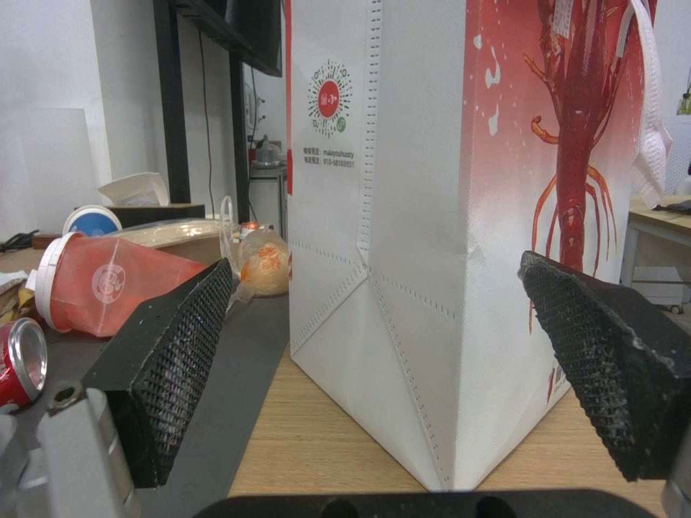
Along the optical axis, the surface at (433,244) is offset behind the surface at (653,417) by 4 inches.
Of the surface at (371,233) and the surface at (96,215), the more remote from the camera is the surface at (96,215).
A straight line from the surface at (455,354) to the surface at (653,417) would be 4 inches long.
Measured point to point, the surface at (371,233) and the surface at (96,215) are 23 inches apart.
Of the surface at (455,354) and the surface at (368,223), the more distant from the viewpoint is the surface at (368,223).
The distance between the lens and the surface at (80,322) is 15 inches.
